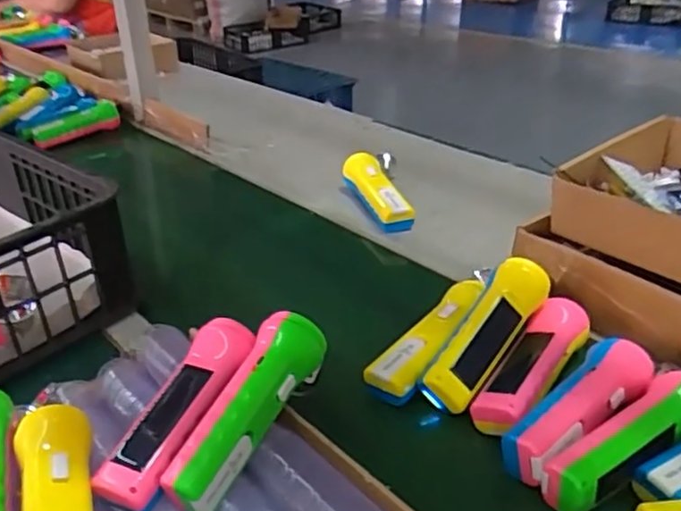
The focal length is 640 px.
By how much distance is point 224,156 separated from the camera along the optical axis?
1072mm

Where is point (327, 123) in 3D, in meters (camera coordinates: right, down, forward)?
(-0.027, -0.245, 1.210)

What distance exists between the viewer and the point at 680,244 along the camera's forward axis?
0.585m

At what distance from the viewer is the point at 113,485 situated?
1.266 feet

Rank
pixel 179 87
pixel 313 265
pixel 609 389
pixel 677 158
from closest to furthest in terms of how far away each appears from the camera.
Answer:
1. pixel 609 389
2. pixel 677 158
3. pixel 313 265
4. pixel 179 87

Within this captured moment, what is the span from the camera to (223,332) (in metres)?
0.480

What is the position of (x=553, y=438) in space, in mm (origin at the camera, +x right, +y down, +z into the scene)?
(157, 137, 486)

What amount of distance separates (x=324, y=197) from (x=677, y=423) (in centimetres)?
56.2

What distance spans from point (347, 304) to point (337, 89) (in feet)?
5.570

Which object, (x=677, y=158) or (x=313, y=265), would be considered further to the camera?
(x=313, y=265)

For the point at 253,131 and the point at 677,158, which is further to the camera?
the point at 253,131

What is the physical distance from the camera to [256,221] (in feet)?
3.158

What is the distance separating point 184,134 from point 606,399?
83.3cm

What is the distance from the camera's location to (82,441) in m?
0.409

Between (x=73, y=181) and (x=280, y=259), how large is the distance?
0.314 meters

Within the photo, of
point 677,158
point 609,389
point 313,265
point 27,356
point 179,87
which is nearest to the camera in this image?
point 609,389

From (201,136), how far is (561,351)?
0.729 metres

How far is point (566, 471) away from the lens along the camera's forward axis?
45.3cm

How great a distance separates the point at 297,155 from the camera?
3.551 feet

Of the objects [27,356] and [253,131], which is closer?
[27,356]

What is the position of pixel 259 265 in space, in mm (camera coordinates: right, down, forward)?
(-118, 15, 915)

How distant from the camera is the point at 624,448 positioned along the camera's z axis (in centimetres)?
47.0

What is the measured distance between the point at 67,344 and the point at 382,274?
0.398m
